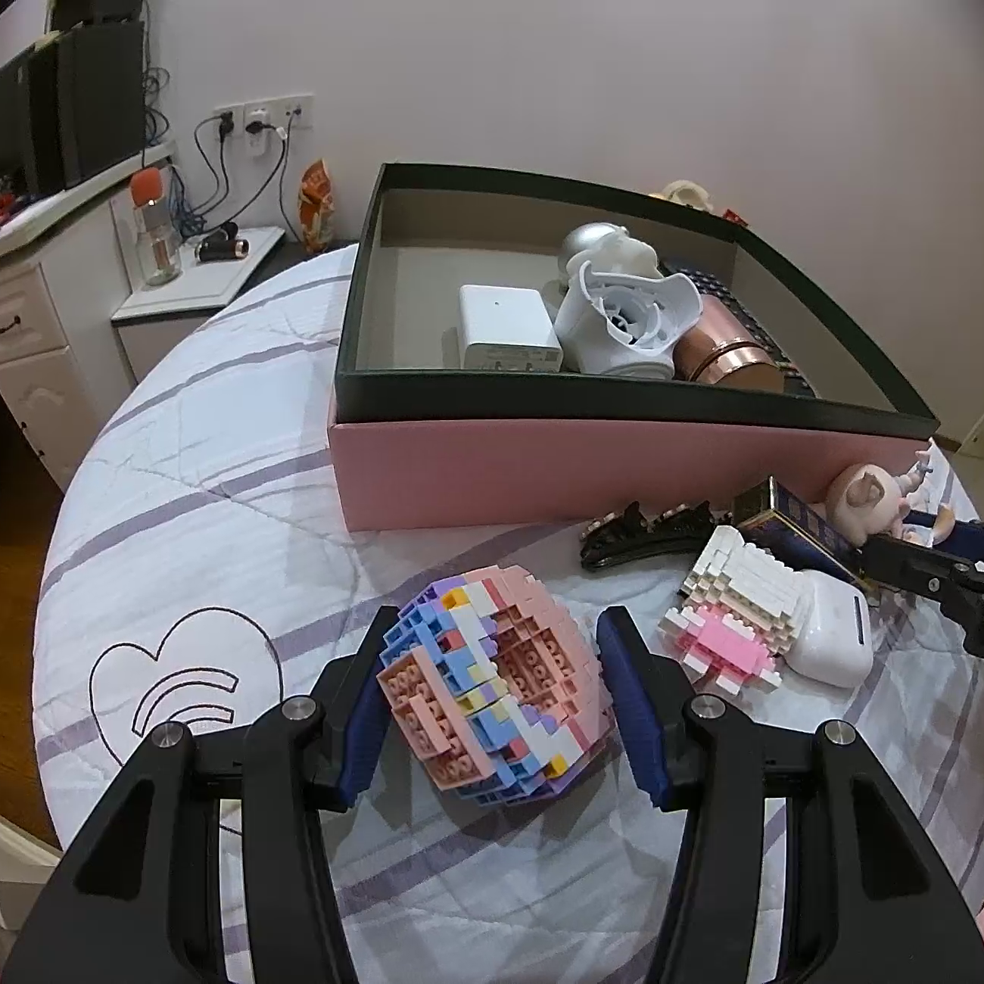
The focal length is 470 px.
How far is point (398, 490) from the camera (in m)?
0.129
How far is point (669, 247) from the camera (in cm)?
29.8
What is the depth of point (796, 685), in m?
0.127
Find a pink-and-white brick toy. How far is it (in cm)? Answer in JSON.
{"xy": [490, 678], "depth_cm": 8.0}
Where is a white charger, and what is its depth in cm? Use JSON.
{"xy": [507, 333], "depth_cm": 17.5}
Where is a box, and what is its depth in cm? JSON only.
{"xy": [431, 442], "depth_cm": 11.7}
